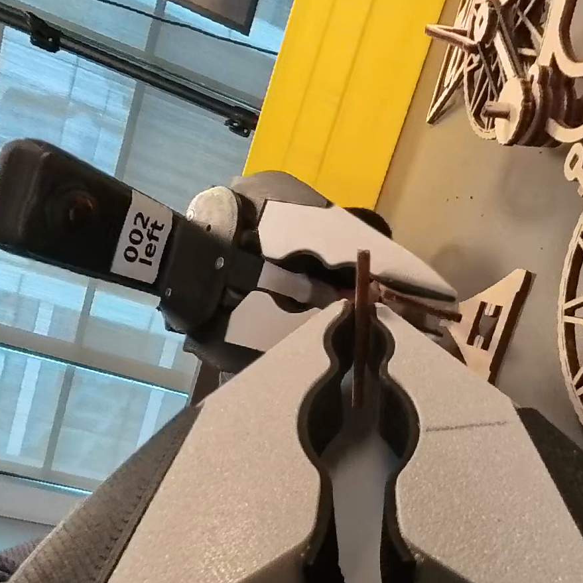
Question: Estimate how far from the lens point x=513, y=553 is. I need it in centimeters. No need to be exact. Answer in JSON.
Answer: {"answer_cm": 6}

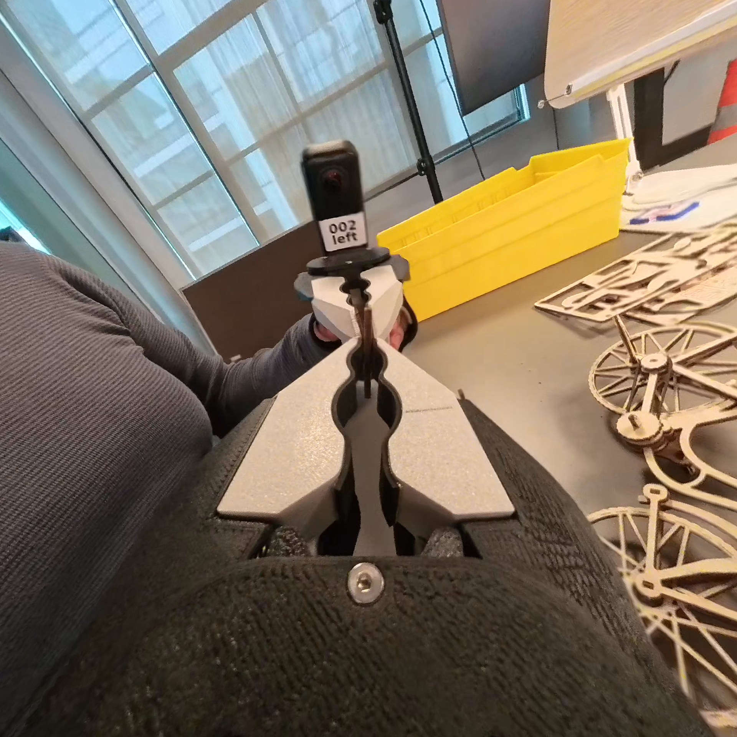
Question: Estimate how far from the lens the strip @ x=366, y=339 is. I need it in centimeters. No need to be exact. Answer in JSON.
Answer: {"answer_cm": 13}

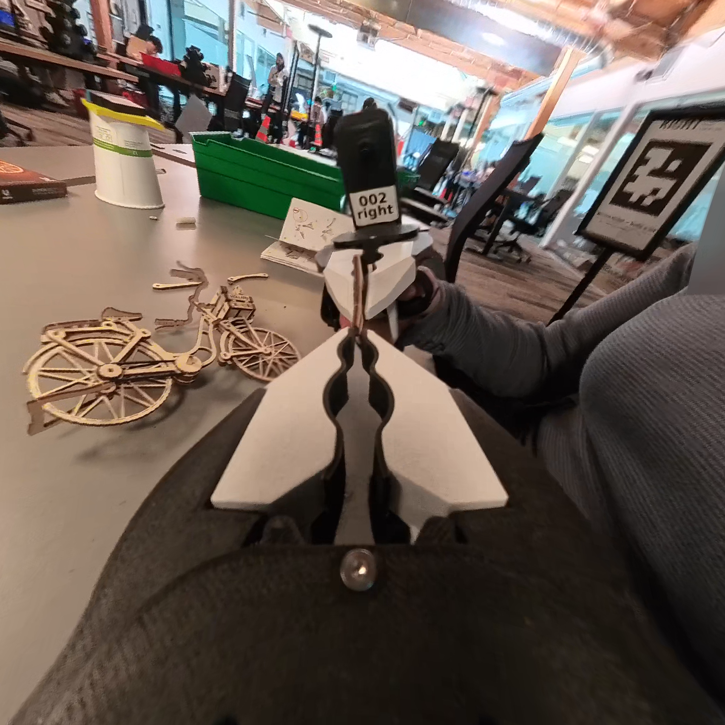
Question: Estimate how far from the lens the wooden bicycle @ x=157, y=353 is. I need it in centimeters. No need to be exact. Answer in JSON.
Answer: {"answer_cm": 22}

